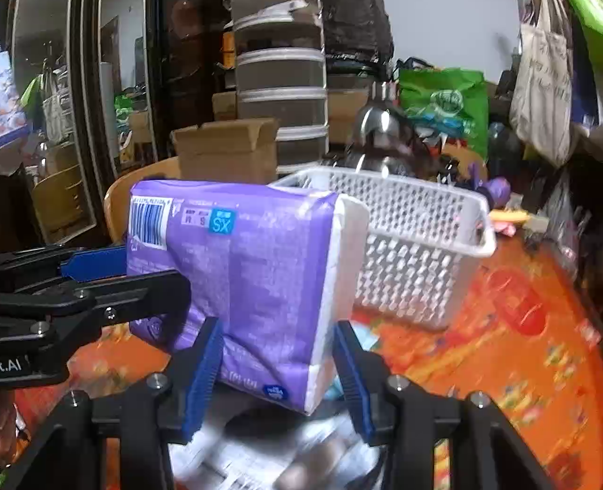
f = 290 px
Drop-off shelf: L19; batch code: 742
Range to the white perforated basket at (416, 252)?
27.2 cm
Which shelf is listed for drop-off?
The drop-off shelf is L19.
What's farther from the viewpoint: the spot at (44, 345) or the spot at (263, 243)?
The spot at (263, 243)
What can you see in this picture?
I see a purple package near my black and blue gripper, with a white perforated basket on an orange patterned table and a cluttered room with boxes and bags behind it.
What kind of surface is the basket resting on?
A table with an orange patterned covering.
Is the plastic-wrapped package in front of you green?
No, it's purple.
